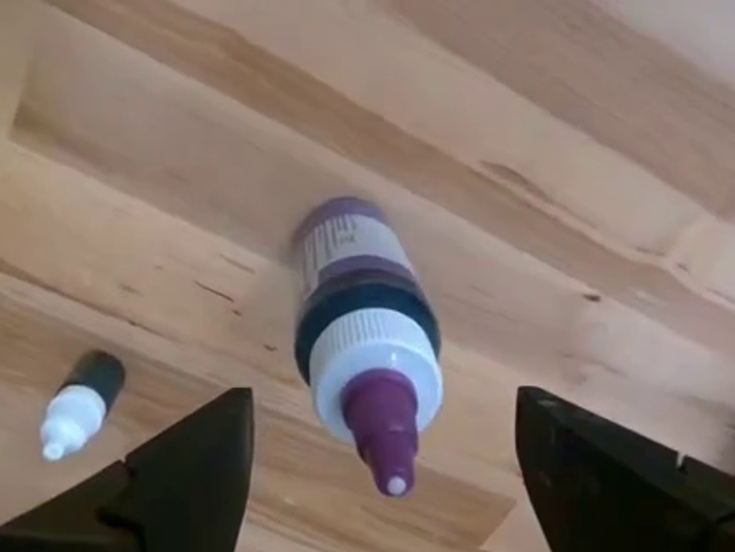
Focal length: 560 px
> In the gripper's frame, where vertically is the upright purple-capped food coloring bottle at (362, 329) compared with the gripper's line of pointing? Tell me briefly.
That's 0.6in up, gripper frame.
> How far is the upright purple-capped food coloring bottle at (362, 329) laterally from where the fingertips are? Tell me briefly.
Close to 0.2in to the left.
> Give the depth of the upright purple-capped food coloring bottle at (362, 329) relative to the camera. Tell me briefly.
Maybe 4.4in.
